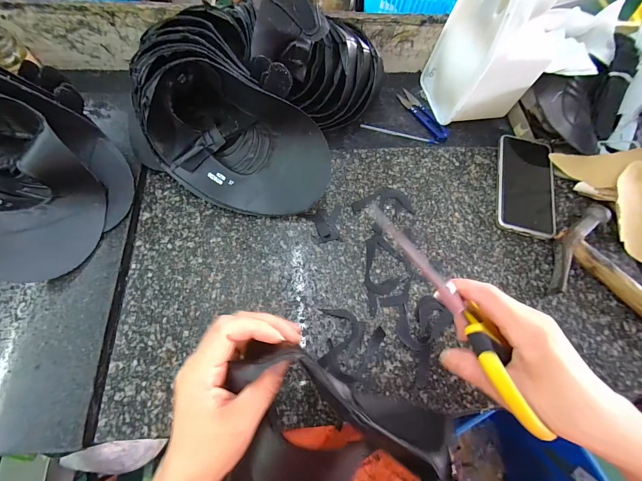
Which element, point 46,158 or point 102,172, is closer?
point 46,158

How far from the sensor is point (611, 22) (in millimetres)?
502

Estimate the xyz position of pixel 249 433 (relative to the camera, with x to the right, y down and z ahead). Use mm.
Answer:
(-49, 132, 205)

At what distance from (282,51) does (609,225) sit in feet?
1.639

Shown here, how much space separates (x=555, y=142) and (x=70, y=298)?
70.1 centimetres

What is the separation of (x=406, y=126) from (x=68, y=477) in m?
1.112

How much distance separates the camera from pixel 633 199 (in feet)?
1.444

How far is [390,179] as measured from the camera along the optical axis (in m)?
0.430

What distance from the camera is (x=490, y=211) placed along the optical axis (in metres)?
0.420

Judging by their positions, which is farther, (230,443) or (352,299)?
(352,299)

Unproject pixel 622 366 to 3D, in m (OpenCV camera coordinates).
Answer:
(0.353, 0.148, 0.352)

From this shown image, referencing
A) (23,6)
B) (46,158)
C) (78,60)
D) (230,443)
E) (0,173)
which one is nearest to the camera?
(230,443)

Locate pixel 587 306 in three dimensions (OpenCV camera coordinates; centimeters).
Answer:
(33.3, 8.3, 37.6)

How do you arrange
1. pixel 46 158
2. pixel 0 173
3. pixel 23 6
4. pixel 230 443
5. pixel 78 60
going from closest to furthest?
1. pixel 230 443
2. pixel 46 158
3. pixel 0 173
4. pixel 23 6
5. pixel 78 60

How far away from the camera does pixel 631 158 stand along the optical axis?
44.8 centimetres

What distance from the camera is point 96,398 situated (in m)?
0.308

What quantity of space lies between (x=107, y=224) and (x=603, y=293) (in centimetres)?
63.5

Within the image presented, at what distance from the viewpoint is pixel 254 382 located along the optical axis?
206 millimetres

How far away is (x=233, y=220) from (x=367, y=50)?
1.002ft

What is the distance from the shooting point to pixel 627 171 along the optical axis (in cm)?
43.5

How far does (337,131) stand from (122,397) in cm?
44.0

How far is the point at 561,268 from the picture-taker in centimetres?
37.7

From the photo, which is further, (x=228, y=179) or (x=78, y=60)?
(x=78, y=60)
